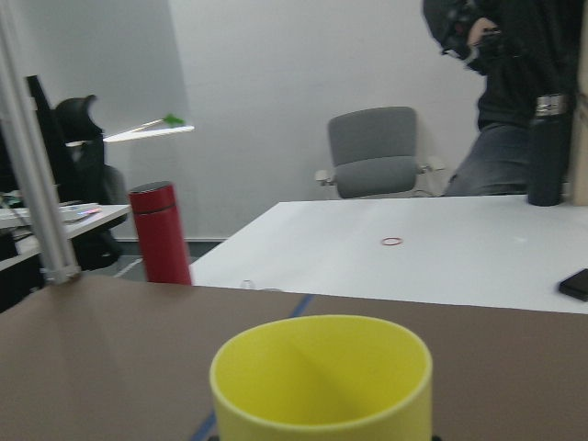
Question: Camera-wise, point 406,407 or point 280,397, which is closer?
Answer: Point 406,407.

Question: how far apart point 320,345 and point 280,397
Answer: 2.2 cm.

Question: Depth to point 251,333, please.
Answer: 14.9 cm.

